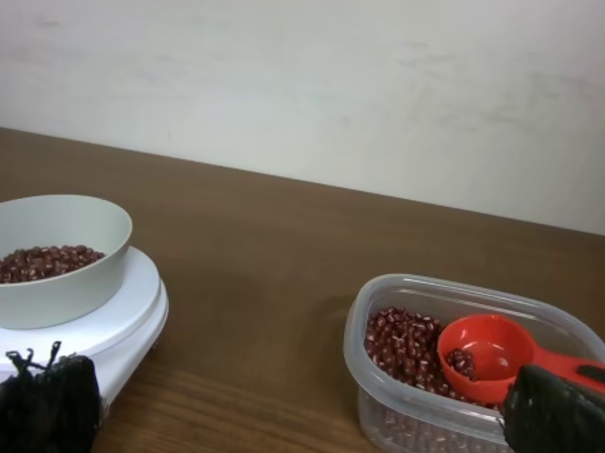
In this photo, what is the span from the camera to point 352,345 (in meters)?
0.25

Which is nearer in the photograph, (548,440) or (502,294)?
(548,440)

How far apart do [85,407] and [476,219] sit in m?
0.58

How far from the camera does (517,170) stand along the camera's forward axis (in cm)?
57.4

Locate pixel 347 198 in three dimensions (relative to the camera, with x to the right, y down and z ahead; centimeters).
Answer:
(6.4, -4.0, 60.9)

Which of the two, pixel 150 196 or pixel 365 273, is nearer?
pixel 365 273

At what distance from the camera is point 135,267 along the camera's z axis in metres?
0.35

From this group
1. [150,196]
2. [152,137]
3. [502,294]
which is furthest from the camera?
[152,137]

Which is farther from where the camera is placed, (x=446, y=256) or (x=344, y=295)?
(x=446, y=256)

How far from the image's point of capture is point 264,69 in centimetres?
58.6

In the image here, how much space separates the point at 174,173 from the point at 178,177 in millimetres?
17

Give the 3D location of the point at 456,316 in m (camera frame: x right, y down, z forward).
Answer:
(0.112, 0.066, 0.310)

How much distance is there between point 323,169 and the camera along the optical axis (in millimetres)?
634

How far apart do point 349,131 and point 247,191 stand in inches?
6.57

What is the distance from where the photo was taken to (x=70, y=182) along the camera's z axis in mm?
569

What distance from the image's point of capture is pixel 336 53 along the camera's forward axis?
55.7 cm

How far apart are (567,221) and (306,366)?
46.5 cm

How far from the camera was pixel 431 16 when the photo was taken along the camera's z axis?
0.51 meters

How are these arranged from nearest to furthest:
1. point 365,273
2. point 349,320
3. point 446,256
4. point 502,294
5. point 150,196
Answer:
point 349,320
point 502,294
point 365,273
point 446,256
point 150,196

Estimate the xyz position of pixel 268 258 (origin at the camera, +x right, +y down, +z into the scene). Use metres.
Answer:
(-0.036, 0.034, 0.455)

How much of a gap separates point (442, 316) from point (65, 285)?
0.25 meters

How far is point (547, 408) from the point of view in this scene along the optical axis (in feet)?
0.26

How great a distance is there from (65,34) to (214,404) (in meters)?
0.60
